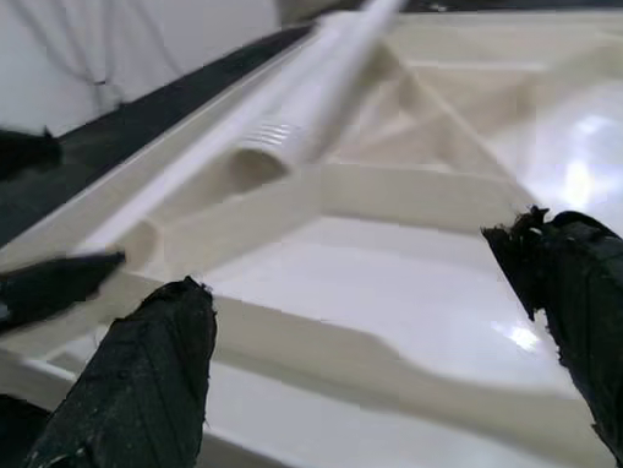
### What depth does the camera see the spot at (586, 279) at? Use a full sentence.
The spot at (586, 279) is at a depth of 7.8 cm.

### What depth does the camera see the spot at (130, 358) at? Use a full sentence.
The spot at (130, 358) is at a depth of 7.3 cm.

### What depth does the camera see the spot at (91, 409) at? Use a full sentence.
The spot at (91, 409) is at a depth of 6.5 cm.

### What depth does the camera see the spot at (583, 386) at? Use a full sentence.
The spot at (583, 386) is at a depth of 8.2 cm.

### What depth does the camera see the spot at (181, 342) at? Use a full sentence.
The spot at (181, 342) is at a depth of 8.7 cm.

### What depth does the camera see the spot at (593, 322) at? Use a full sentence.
The spot at (593, 322) is at a depth of 7.7 cm.

